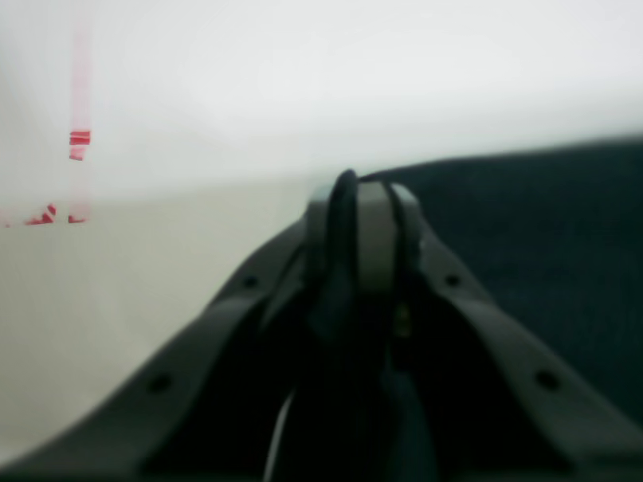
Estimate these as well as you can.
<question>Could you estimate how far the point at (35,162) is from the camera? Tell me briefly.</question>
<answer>Close to 9.0 inches.</answer>
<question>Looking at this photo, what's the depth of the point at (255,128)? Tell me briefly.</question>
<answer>Estimated at 8.5 inches.</answer>
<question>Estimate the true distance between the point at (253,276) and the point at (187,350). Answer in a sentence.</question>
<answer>I'd say 0.9 inches.</answer>
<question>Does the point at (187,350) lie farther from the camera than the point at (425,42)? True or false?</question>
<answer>false</answer>
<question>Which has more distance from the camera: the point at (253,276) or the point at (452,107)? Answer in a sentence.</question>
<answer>That would be the point at (452,107).</answer>
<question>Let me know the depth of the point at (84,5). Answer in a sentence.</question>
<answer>It's about 9.5 inches away.</answer>
